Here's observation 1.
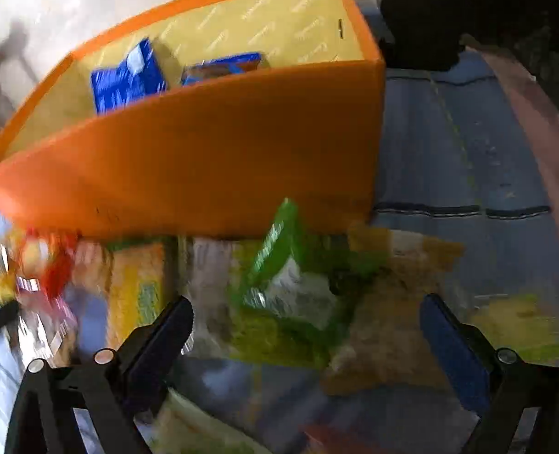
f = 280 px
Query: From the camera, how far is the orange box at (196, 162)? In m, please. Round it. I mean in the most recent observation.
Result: Roughly 0.11 m
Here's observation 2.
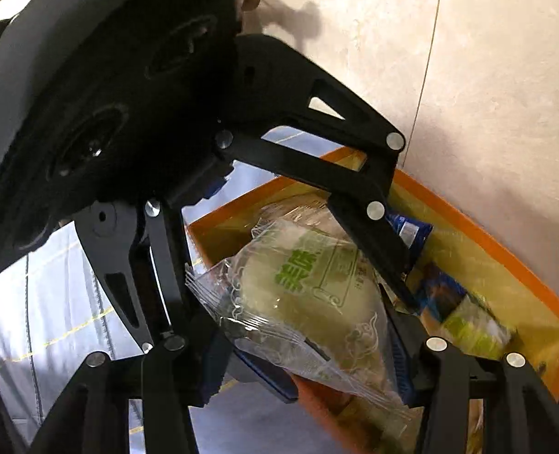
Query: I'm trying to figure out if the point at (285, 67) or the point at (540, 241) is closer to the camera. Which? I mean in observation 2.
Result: The point at (285, 67)
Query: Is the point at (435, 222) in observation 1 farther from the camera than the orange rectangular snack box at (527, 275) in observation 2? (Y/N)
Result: N
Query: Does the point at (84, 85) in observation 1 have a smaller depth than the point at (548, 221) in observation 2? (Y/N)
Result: N
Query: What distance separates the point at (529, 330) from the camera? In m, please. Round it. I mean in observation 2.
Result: Roughly 0.20 m
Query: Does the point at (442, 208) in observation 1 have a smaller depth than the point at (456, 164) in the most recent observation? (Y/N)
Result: Y
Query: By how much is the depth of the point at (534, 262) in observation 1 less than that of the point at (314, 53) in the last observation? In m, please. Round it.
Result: 0.33 m
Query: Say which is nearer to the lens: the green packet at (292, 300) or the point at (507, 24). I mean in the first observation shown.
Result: The green packet at (292, 300)
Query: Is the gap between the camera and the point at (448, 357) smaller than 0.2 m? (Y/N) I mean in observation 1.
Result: Y
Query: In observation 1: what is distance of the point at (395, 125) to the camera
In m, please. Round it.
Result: Roughly 0.21 m
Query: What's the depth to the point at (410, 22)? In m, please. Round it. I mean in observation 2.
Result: Roughly 0.27 m
